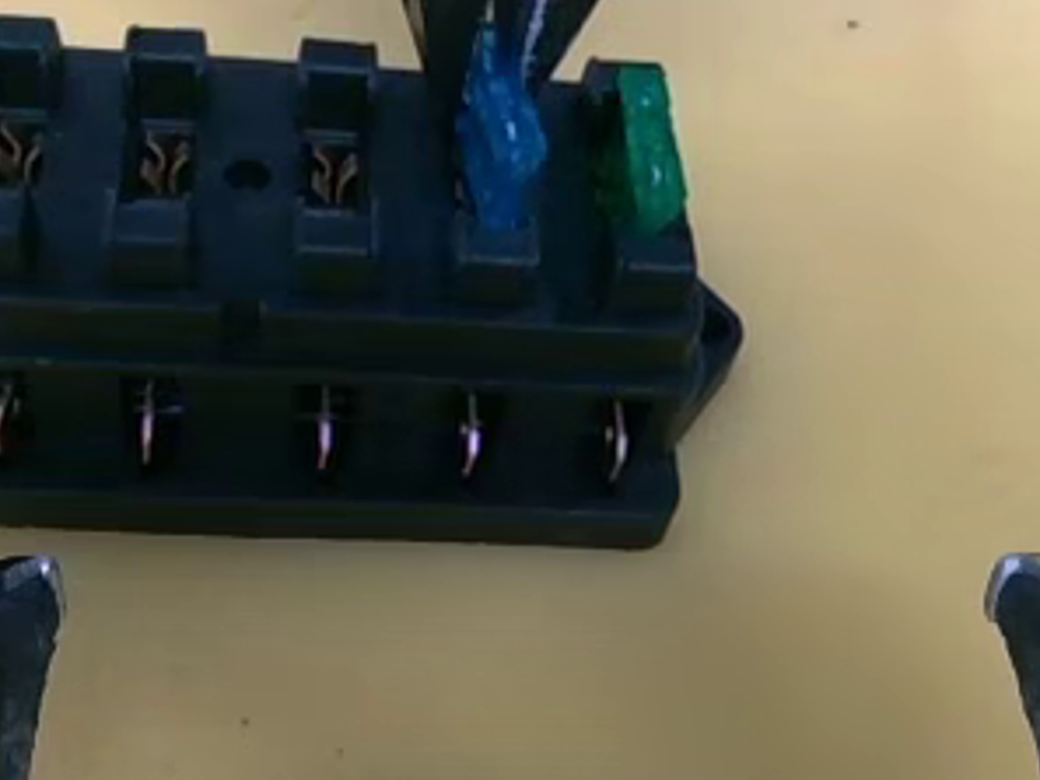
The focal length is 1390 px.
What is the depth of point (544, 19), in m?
0.12
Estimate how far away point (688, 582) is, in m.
0.14
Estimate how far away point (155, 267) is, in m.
0.12
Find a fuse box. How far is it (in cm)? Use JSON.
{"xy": [229, 323], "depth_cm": 12.7}
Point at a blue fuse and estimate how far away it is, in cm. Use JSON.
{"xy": [498, 141], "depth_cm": 12.5}
